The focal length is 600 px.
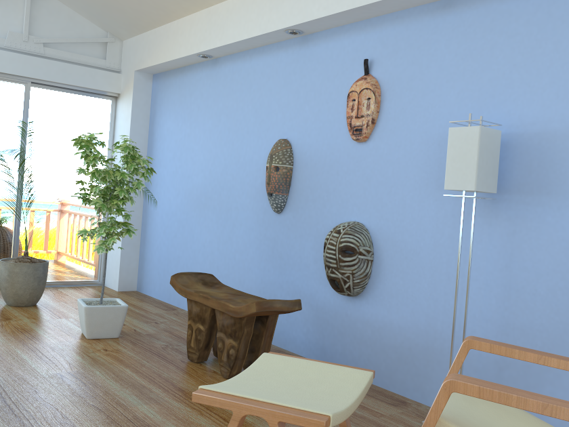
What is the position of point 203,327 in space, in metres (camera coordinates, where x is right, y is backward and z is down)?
(-0.49, -3.65, 0.69)

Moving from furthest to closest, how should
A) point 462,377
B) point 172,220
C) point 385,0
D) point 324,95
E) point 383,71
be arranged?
point 172,220 → point 324,95 → point 383,71 → point 385,0 → point 462,377

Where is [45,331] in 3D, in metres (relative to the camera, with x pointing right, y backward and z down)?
(-1.67, -4.20, 0.82)

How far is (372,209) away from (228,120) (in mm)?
1794

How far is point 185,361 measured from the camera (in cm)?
372

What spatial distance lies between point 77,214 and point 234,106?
229 cm

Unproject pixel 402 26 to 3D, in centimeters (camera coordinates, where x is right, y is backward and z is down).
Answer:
(69, -349, -109)

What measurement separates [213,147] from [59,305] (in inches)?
73.7

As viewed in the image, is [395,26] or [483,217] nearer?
[483,217]

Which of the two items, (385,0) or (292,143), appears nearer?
(385,0)

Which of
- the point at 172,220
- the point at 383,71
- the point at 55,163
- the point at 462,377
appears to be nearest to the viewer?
the point at 462,377

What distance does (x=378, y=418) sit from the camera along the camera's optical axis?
9.79ft

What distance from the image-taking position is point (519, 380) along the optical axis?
2.83m

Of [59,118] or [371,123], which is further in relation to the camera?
[59,118]

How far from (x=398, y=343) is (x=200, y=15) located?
123 inches

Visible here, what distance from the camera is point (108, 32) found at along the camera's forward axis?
611 cm

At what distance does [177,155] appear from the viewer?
5575 millimetres

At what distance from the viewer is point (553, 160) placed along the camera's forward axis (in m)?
2.74

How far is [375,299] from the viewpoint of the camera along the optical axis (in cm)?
356

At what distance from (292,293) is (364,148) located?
3.79 feet

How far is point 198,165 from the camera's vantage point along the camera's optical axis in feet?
17.3

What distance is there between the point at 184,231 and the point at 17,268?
1.40 metres

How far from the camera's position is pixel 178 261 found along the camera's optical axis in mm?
5465
